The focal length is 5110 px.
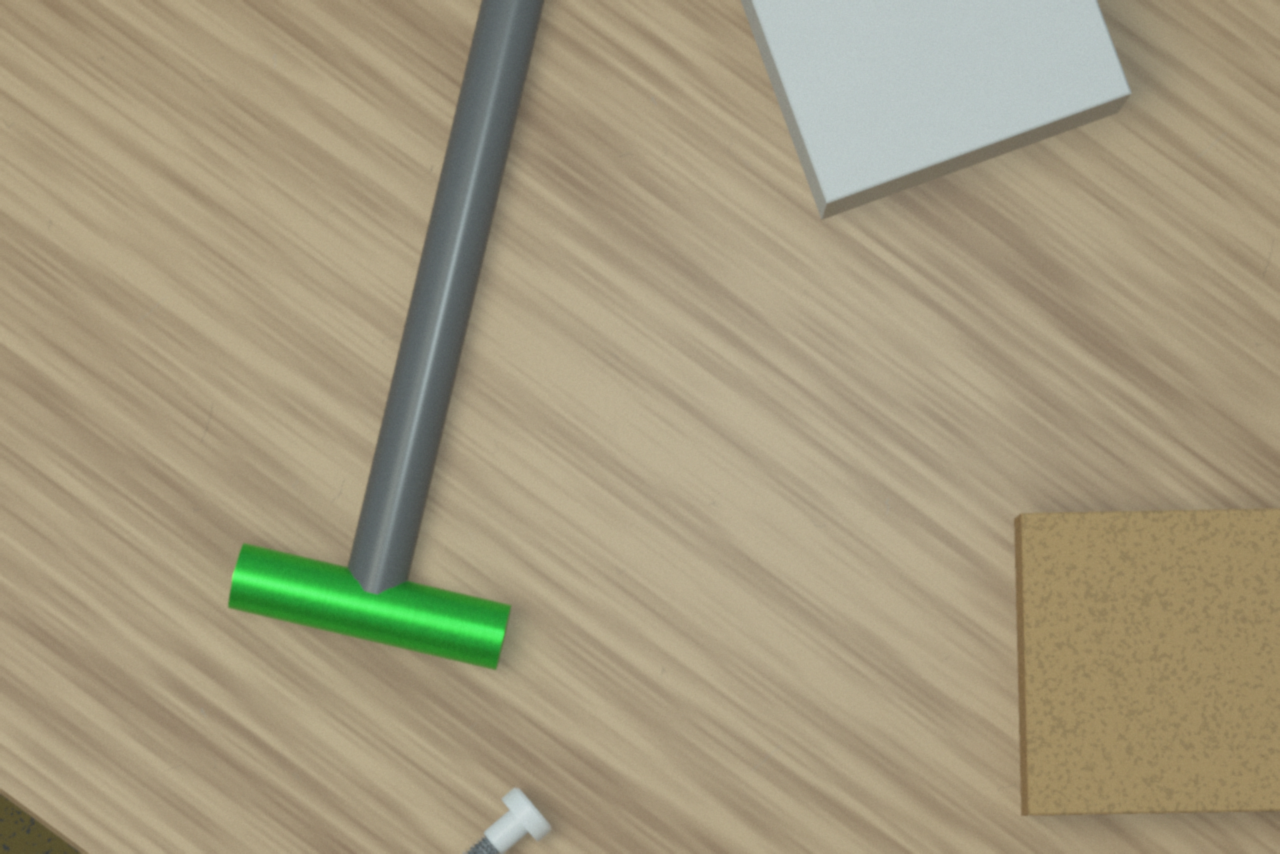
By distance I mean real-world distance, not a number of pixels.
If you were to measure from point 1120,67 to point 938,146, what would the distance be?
0.08 m

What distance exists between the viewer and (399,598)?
2.03 m

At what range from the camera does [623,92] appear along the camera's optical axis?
2.07 meters

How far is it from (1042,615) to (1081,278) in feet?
0.47

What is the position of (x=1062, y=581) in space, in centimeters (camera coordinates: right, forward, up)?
(16.7, 201.8, -6.1)

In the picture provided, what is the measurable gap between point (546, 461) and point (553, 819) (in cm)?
14.4

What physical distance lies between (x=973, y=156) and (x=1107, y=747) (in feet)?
0.79

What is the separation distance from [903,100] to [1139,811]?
11.63 inches

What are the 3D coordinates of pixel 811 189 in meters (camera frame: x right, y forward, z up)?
(0.069, 2.063, 0.096)

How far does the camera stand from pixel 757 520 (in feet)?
6.75

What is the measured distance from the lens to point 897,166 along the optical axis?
2014mm

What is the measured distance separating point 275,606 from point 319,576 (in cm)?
2.1

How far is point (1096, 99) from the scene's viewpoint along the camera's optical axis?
2.02 meters

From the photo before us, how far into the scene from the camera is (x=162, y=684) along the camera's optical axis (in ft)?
6.74

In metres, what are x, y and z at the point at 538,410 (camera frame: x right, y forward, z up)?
(-0.041, 2.062, 0.007)

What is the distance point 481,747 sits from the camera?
2051mm

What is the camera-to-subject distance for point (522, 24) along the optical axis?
2.05m

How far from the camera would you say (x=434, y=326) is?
203.9cm
